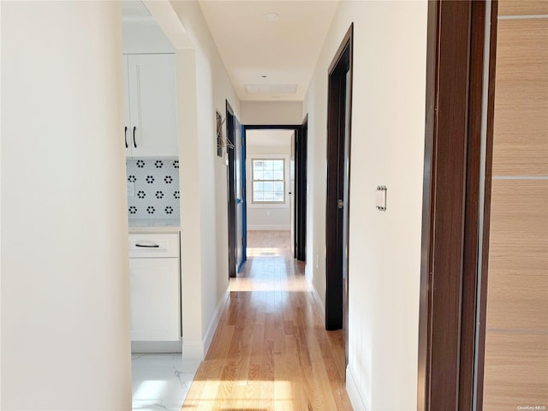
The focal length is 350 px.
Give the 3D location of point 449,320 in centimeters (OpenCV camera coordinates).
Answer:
(50, 33, 99)

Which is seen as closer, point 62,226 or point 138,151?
point 62,226

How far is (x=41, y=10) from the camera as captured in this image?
783mm

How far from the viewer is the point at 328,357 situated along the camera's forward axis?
2439 millimetres

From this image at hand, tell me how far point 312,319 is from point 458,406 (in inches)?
86.0

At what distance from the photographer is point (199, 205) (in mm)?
2346

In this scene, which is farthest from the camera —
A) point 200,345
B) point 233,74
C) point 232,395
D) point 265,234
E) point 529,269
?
point 265,234

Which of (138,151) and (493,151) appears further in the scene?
(138,151)

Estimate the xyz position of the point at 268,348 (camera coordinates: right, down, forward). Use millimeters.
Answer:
(-42, 1064, 2596)

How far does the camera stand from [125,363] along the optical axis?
49.2 inches

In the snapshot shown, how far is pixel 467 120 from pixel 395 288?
2.14ft

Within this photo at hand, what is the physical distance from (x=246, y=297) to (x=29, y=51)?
3.30 meters

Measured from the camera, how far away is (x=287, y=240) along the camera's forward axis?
306 inches

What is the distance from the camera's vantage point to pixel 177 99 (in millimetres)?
2250

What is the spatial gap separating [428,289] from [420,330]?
137 millimetres

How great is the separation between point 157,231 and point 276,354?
121 centimetres

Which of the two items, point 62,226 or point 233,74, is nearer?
point 62,226

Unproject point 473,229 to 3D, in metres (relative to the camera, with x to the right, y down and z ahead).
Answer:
(0.56, 0.07, 0.97)

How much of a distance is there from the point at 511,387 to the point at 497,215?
53 centimetres

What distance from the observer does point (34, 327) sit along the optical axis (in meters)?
0.77

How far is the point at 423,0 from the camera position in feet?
3.45

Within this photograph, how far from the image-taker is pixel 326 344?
2.64 metres

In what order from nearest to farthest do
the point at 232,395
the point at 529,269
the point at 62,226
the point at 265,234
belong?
the point at 62,226 → the point at 529,269 → the point at 232,395 → the point at 265,234
